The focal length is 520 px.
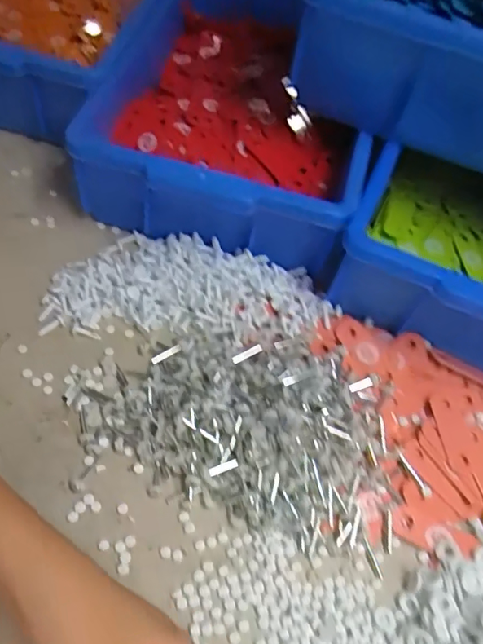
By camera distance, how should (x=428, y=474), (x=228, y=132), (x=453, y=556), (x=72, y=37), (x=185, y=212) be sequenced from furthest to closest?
(x=72, y=37) → (x=228, y=132) → (x=185, y=212) → (x=428, y=474) → (x=453, y=556)

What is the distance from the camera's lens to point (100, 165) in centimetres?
42.3

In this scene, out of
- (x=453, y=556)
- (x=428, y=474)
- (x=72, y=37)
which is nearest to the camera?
(x=453, y=556)

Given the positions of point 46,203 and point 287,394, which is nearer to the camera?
point 287,394

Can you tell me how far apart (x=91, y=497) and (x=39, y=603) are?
0.11 metres

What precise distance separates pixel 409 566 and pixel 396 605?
0.093ft

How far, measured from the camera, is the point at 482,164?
464 mm

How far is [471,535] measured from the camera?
0.38 metres

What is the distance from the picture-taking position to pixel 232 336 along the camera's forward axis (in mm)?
449

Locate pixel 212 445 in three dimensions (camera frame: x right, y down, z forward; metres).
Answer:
(-0.022, 0.089, 0.367)

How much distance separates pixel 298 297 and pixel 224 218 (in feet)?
0.31

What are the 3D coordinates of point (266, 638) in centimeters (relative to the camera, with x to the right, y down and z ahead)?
(1.6, 20.3, 32.0)

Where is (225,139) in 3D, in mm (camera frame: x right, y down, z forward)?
(-18, -172, 514)

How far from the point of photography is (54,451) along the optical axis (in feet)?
1.21

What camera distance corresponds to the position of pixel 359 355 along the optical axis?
0.44 metres

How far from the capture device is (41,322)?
425 mm

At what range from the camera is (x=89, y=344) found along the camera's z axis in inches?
16.70

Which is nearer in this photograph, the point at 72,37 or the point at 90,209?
the point at 90,209

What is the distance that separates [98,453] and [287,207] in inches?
9.29

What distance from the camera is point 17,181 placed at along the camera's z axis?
1.676 feet

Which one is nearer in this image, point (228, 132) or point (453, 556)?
point (453, 556)

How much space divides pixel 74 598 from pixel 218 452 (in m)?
0.15

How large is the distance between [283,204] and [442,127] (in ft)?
0.49
